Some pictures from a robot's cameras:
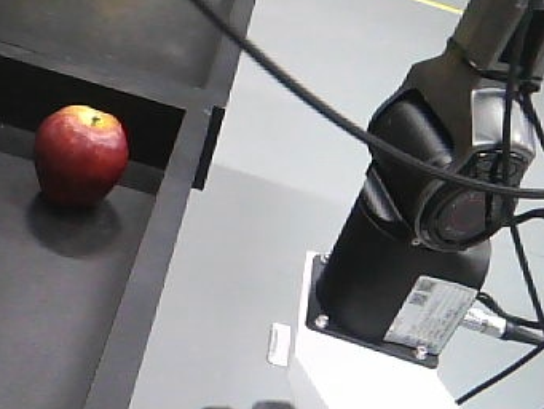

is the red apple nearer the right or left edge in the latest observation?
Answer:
left
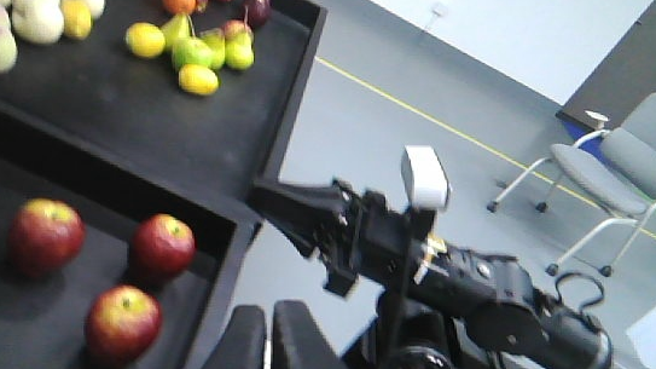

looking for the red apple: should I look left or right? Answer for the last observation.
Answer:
left
